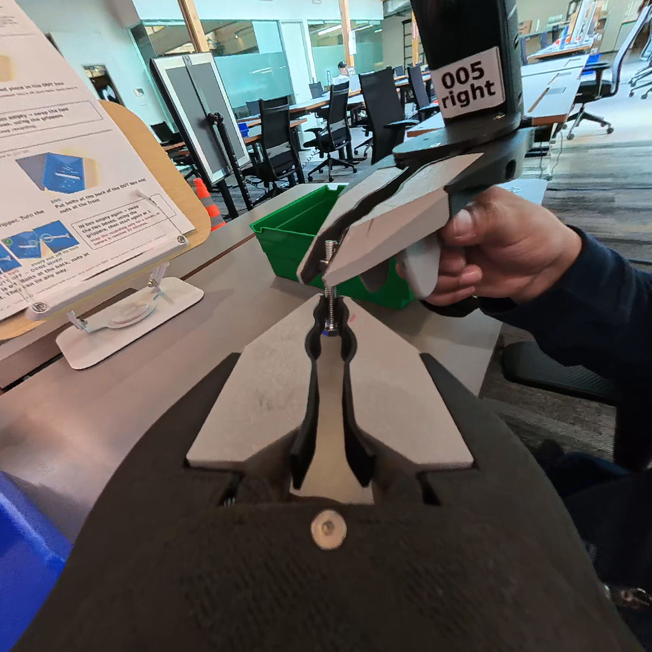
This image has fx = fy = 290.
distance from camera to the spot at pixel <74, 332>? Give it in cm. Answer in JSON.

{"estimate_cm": 53.3}

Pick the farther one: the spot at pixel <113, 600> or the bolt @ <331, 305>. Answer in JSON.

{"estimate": "bolt @ <331, 305>"}

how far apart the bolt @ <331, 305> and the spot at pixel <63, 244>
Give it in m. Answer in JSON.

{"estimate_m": 0.432}

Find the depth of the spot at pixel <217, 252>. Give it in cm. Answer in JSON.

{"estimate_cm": 70.4}

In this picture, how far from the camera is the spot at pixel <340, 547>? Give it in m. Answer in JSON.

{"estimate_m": 0.048}

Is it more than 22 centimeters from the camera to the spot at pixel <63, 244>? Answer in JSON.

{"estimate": true}

